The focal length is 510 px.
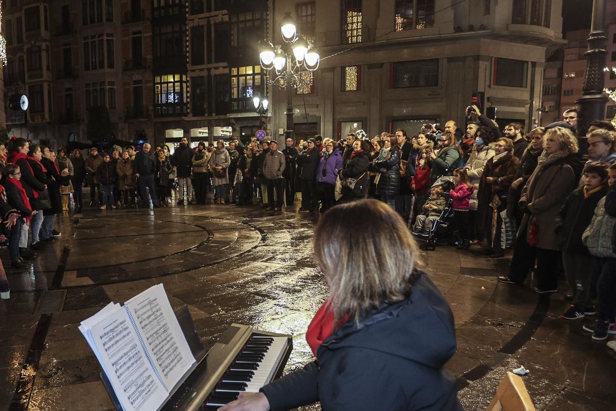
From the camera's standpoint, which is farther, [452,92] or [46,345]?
[452,92]

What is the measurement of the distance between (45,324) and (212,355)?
3.80 meters

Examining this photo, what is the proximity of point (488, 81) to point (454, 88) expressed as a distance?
1.66 metres

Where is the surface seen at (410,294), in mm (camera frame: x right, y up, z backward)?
(328, -291, -1705)

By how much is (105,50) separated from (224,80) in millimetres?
12067

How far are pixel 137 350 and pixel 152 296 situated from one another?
1.04ft

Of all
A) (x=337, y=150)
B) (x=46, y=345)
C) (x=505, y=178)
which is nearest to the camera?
(x=46, y=345)

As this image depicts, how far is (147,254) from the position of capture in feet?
29.4

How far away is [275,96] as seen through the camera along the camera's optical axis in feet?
105

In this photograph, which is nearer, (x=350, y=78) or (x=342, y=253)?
(x=342, y=253)

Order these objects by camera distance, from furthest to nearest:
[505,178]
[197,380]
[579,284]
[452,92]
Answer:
[452,92]
[505,178]
[579,284]
[197,380]

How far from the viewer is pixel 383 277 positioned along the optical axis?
66.1 inches

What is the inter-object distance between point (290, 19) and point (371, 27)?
1546 cm

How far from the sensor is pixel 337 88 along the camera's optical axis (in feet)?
98.3

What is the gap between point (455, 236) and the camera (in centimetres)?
1028

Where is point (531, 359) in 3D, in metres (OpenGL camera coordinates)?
(2.00, -1.40, -4.83)

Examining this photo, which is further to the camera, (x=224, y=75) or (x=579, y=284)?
(x=224, y=75)

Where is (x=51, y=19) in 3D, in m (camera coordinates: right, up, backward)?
(-23.19, 16.77, -44.50)

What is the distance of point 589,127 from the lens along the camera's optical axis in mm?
7103

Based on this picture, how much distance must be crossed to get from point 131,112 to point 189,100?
6.02m

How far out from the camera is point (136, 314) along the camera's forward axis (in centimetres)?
197

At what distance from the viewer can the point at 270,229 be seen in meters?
12.1

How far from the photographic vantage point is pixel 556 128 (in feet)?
21.6
